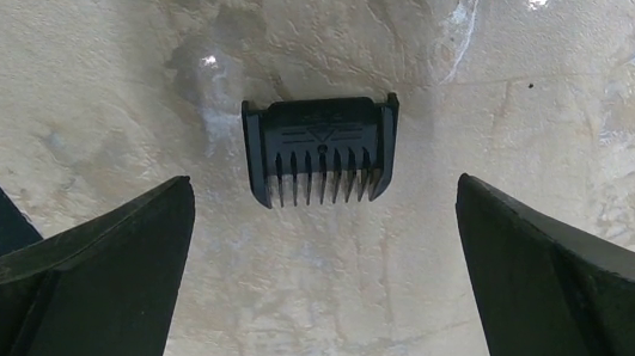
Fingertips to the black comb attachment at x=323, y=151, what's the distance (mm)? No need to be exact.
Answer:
12 mm away.
